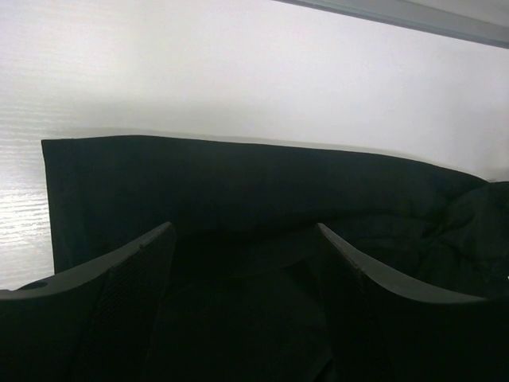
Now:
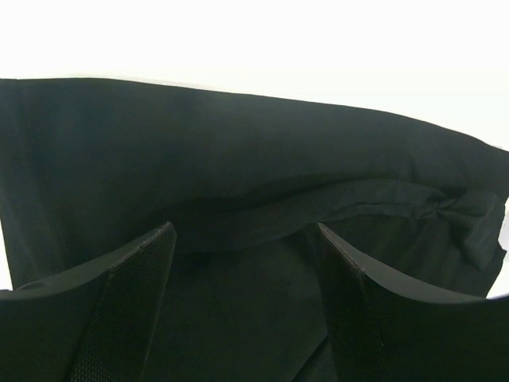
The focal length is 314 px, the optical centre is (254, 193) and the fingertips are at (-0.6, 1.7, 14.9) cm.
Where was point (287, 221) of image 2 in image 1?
[291, 252]
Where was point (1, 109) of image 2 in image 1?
[59, 160]
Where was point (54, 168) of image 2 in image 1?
[96, 205]
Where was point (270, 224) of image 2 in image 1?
[275, 255]
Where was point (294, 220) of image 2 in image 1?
[298, 251]
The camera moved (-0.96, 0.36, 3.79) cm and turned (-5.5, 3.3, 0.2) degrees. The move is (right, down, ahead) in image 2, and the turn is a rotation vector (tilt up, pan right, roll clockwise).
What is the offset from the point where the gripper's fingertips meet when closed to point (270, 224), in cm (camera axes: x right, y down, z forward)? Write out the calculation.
Same point in image 1: (275, 255)
Lens distortion: small
Without the rotation = (275, 255) rotated by (5.5, -3.3, -0.2) degrees = (257, 224)
Parallax in x = 257 - 270 = -13 px
Pixels from centre = 257 - 254 = 3 px
Depth = (focal length * move right - pixels from centre * move ahead) / parallax = (314 * (-0.96) - 3 * 3.79) / (-13) = (-301.44 - 11.37) / (-13) = -312.81 / (-13) = 24.1 cm
Right of the camera = (x - centre x) * depth / focal length = (270 - 254) * 24.1 / 314 = 1.2 cm
Down from the camera = (y - centre y) * depth / focal length = (224 - 193) * 24.1 / 314 = 2.4 cm
Offset = (right, down, depth) - fingertips = (1.2, 2.4, 24.1) - (-0.6, 1.7, 14.9) = (1.8, 0.7, 9.2) cm
Would the fingertips close on that exact spot? no
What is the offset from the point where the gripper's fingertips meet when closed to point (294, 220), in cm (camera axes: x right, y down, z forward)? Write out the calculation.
Same point in image 1: (298, 251)
Lens distortion: small
Without the rotation = (298, 251) rotated by (5.5, -3.3, -0.2) degrees = (279, 220)
Parallax in x = 279 - 294 = -15 px
Pixels from centre = 279 - 254 = 25 px
Depth = (focal length * move right - pixels from centre * move ahead) / parallax = (314 * (-0.96) - 25 * 3.79) / (-15) = (-301.44 - 94.75) / (-15) = -396.19 / (-15) = 26.4 cm
Right of the camera = (x - centre x) * depth / focal length = (294 - 254) * 26.4 / 314 = 3.4 cm
Down from the camera = (y - centre y) * depth / focal length = (220 - 193) * 26.4 / 314 = 2.3 cm
Offset = (right, down, depth) - fingertips = (3.4, 2.3, 26.4) - (-0.6, 1.7, 14.9) = (4.0, 0.6, 11.5) cm
Would the fingertips close on that exact spot? no
